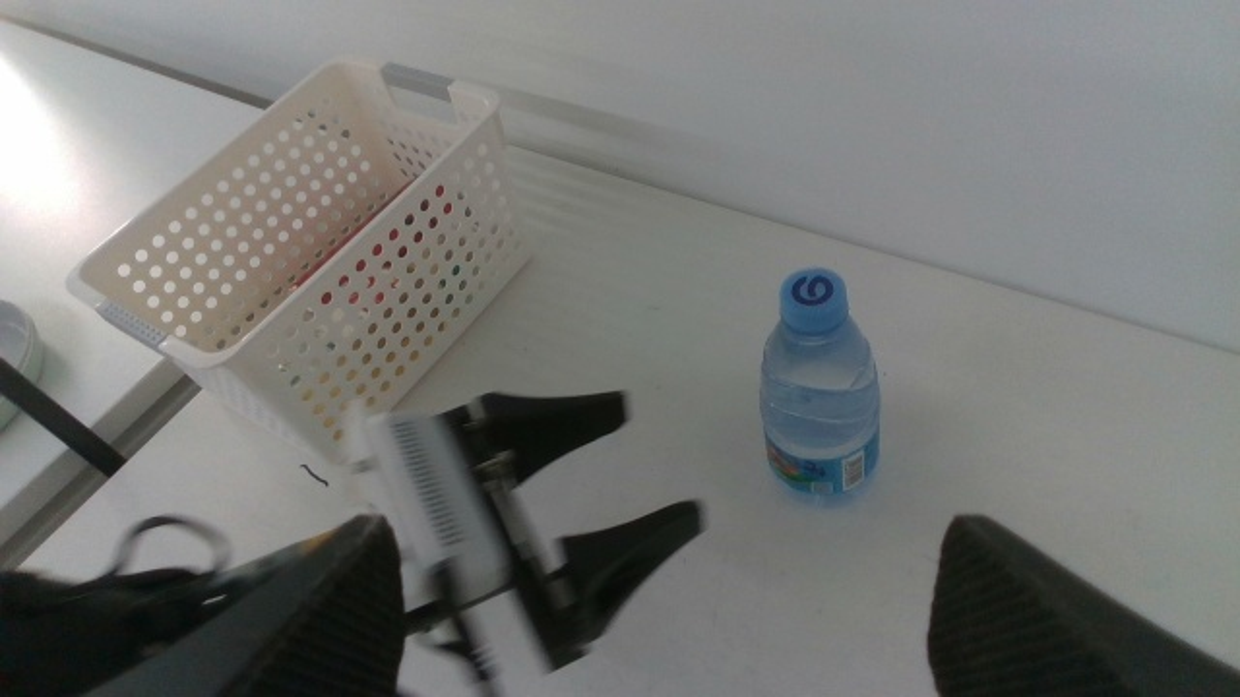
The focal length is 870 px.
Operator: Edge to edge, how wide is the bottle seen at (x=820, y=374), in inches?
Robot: Around 2.3 in.
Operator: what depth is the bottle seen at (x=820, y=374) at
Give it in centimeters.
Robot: Around 43.3 cm.
